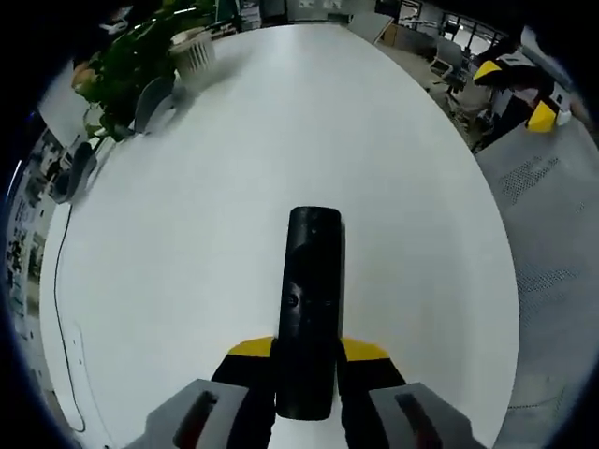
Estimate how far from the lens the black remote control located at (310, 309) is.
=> I'd estimate 107 millimetres.
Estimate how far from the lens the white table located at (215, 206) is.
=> I'd estimate 157 millimetres.
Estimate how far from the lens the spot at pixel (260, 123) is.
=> I'd estimate 193 millimetres.
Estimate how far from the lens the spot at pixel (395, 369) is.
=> I'd estimate 68 millimetres.
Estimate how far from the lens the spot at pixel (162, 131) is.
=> I'd estimate 212 millimetres.
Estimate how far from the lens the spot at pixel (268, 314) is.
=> I'd estimate 127 millimetres.
